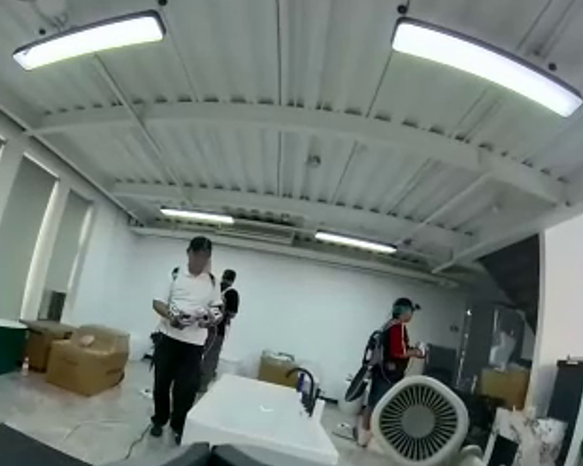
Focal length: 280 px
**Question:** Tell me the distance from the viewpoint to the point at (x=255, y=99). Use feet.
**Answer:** 8 feet

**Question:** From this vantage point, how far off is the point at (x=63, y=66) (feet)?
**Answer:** 6 feet

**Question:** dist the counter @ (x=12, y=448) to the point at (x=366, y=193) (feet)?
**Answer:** 12 feet

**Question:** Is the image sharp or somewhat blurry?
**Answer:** The image is somewhat blurry, with little fine detail.

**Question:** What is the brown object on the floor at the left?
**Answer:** It is a cardboard box.

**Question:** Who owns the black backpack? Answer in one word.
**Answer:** Unknown

